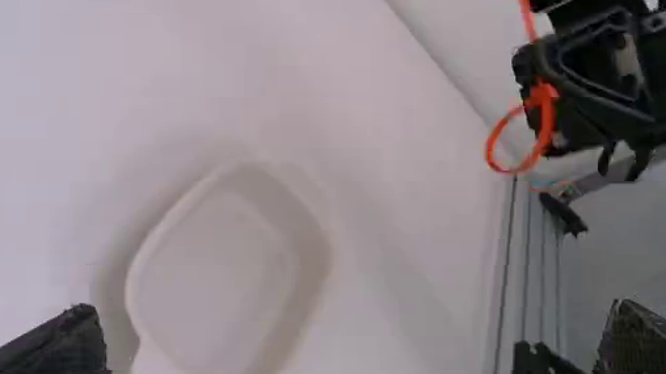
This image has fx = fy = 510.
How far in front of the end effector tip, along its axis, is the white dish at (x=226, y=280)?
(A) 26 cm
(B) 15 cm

(A) 26 cm

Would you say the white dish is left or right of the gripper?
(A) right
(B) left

(B) left

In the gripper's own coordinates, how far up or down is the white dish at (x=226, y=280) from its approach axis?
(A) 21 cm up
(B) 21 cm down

(B) 21 cm down

